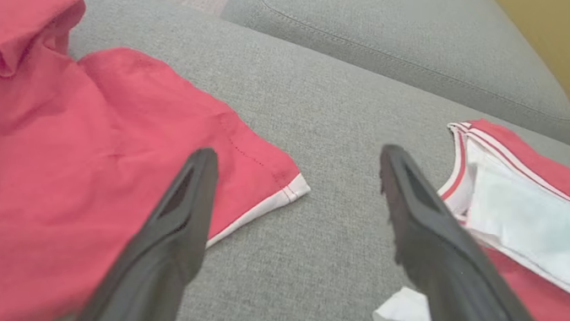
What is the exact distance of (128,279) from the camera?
70 mm

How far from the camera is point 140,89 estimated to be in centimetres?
23.8

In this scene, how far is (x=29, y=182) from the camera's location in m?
0.18

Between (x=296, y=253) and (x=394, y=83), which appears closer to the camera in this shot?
(x=296, y=253)

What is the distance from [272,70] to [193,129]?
12.8cm

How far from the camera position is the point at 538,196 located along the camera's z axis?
269mm

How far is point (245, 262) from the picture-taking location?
199 mm

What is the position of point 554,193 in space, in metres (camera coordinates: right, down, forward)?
(0.191, 0.024, 0.288)

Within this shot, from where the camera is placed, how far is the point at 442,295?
0.238 ft

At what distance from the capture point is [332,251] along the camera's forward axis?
217 millimetres

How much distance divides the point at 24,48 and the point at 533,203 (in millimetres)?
311

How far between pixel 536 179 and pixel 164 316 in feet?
1.02

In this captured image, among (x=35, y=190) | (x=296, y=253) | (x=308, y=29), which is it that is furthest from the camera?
(x=308, y=29)

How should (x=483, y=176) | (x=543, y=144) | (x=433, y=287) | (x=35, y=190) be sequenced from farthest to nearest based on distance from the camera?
(x=543, y=144) > (x=483, y=176) > (x=35, y=190) > (x=433, y=287)

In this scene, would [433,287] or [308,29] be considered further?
[308,29]

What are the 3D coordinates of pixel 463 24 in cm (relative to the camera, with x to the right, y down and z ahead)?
(28.4, -21.7, 63.1)

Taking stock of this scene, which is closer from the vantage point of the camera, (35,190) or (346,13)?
(35,190)

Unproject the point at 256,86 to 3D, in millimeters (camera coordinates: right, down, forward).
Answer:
(-21, -55, 305)

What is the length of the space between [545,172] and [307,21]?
33.6 centimetres

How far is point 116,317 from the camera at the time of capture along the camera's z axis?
0.213 ft

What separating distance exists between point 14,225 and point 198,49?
0.20 m

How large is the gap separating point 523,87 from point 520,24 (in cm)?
41.5

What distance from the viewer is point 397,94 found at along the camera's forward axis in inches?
15.20
